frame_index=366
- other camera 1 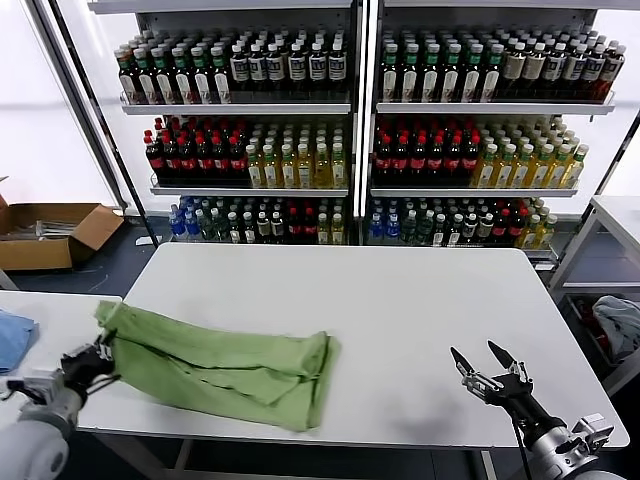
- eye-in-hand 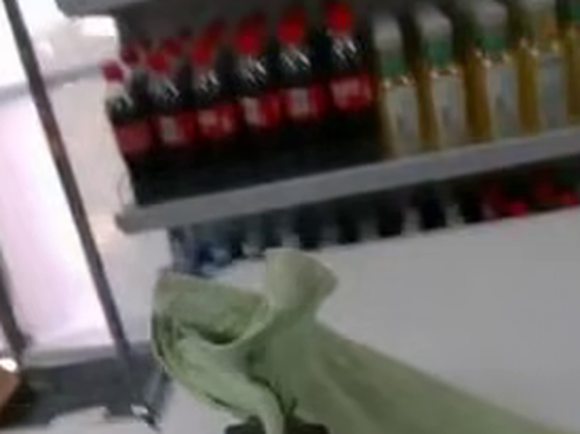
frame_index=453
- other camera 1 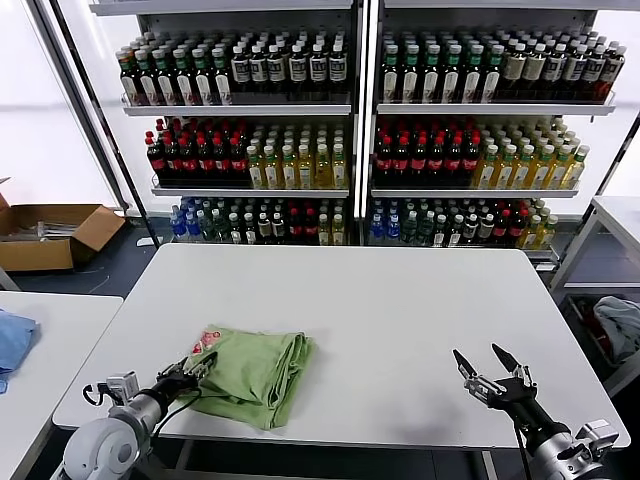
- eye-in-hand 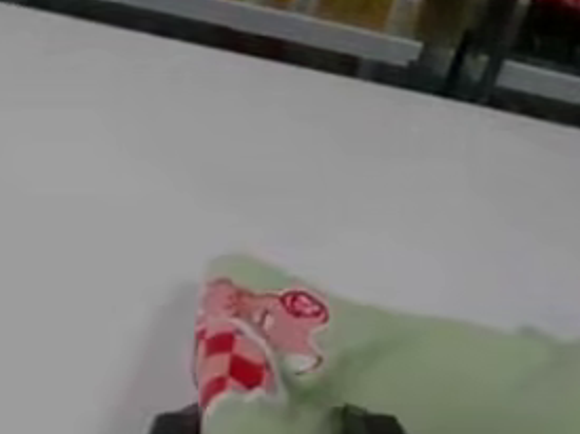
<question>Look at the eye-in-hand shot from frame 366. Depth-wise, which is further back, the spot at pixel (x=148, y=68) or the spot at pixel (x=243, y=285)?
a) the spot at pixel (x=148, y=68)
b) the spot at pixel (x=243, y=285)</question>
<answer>a</answer>
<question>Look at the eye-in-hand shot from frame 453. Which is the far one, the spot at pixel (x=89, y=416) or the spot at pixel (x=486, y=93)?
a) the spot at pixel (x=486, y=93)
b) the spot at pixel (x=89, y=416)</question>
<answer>a</answer>
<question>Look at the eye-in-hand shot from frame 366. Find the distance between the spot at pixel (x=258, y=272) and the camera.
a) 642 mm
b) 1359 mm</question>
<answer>a</answer>
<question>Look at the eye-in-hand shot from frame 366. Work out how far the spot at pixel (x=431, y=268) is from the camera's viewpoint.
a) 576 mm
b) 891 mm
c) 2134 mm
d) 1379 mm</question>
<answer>a</answer>
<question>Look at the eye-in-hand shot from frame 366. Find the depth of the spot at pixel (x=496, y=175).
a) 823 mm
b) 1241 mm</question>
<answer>b</answer>
